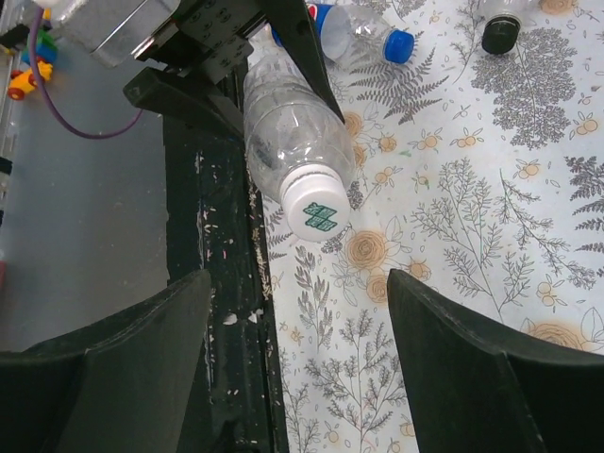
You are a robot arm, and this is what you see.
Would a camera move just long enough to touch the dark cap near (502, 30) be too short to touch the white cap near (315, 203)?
No
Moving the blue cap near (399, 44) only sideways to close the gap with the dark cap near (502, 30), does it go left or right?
Right
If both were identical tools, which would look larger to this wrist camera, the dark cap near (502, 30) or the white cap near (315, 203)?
The white cap
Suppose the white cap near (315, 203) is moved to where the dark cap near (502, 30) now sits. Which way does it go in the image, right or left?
Right
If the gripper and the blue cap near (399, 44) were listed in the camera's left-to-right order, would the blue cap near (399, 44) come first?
No
